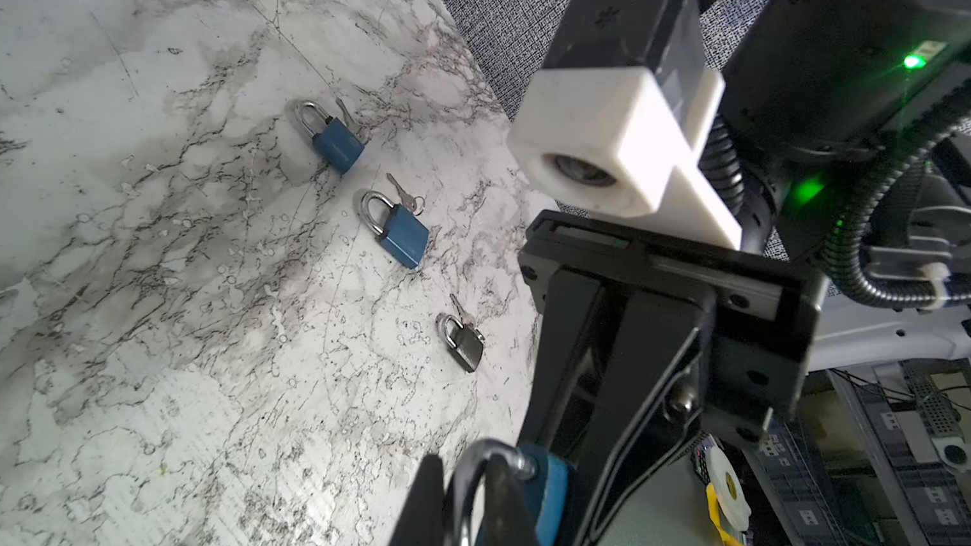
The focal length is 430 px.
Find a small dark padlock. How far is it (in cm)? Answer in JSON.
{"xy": [465, 340], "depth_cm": 39.4}
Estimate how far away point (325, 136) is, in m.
0.35
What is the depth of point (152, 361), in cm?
22.2
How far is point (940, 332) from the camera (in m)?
0.33
